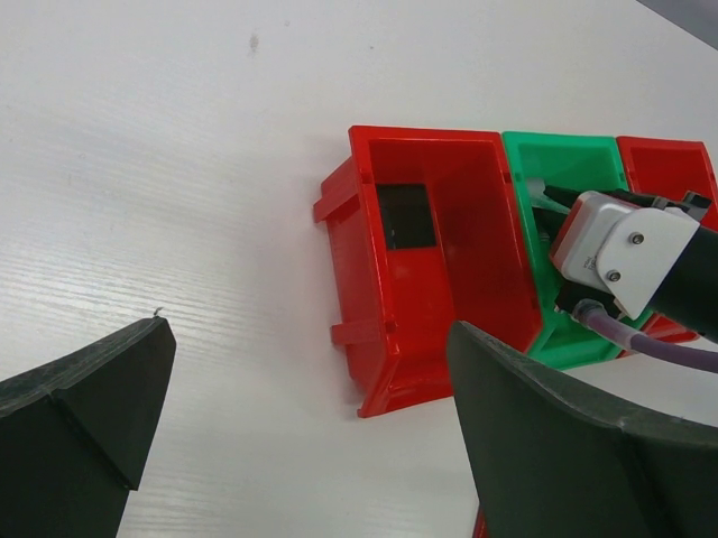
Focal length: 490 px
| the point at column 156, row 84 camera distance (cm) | 32 |
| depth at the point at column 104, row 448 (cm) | 10 |
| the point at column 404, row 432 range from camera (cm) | 36 |
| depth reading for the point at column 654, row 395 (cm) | 49 |
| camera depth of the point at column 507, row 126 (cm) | 47 |
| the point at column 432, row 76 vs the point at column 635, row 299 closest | point at column 635, row 299 |
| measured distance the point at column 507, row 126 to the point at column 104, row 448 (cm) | 45 |
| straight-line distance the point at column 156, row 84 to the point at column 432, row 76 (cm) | 24 |
